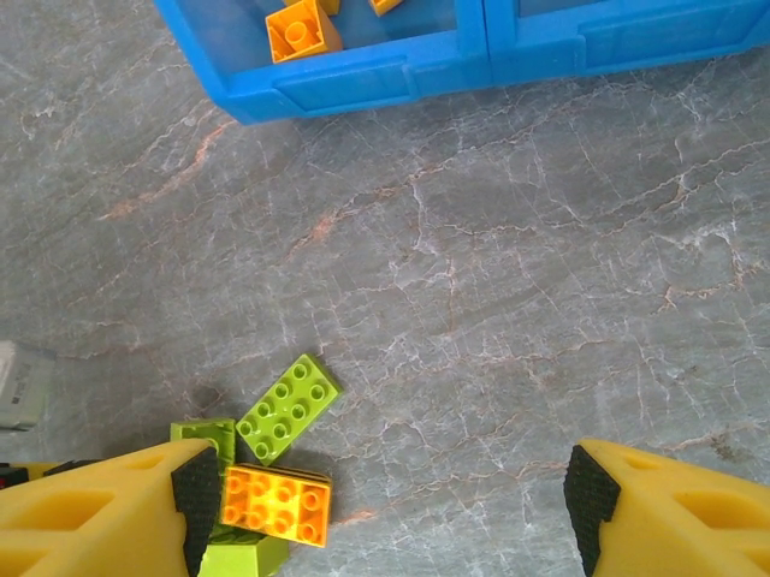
Question: Does the direction the gripper faces take it within 0.026 metres of the blue bin at (361, 82)? Format: JSON
Answer: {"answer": false}

Question: What movement along the gripper's own three axes takes its tips to the orange oblong brick at (277, 504) in meters? Format: JSON Count right and up and forward as positive.
Answer: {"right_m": -0.062, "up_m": -0.147, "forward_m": 0.109}

Question: Whether the oblong lime brick at (285, 405) is to the gripper's right. Format: JSON
Answer: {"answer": false}

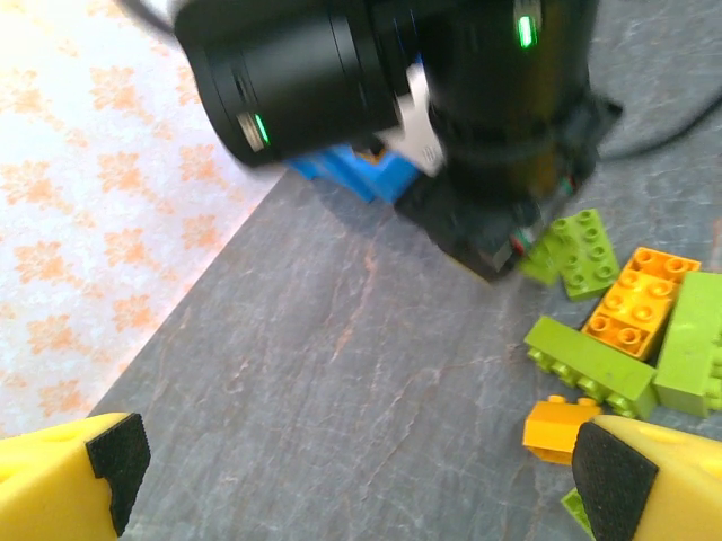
Question: Whether the small orange lego at (560, 425) is to the gripper's right. Format: JSON
Answer: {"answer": true}

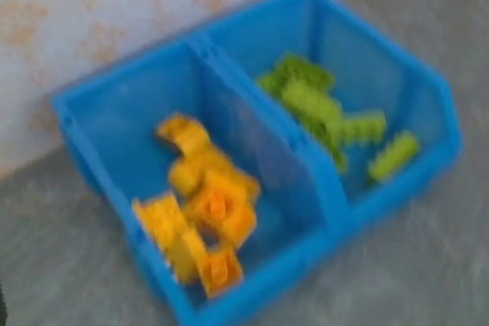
Question: Whether the blue bin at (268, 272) is to the gripper's right. Format: JSON
Answer: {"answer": true}

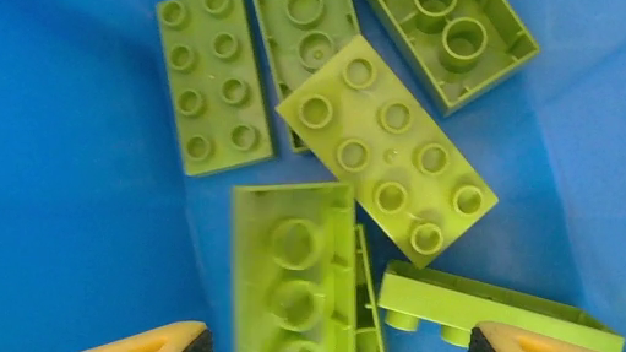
Question: Whether the olive-green legos at (387, 161) is to the gripper's right. Format: JSON
Answer: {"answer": true}

